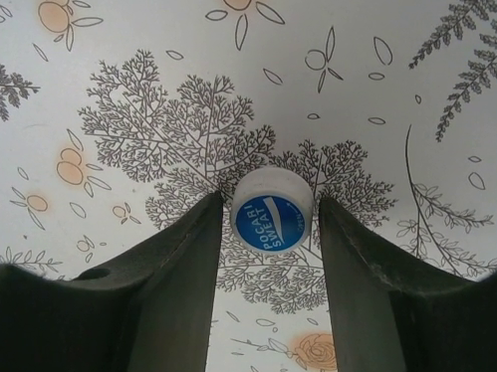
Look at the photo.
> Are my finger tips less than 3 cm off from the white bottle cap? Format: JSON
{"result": true}
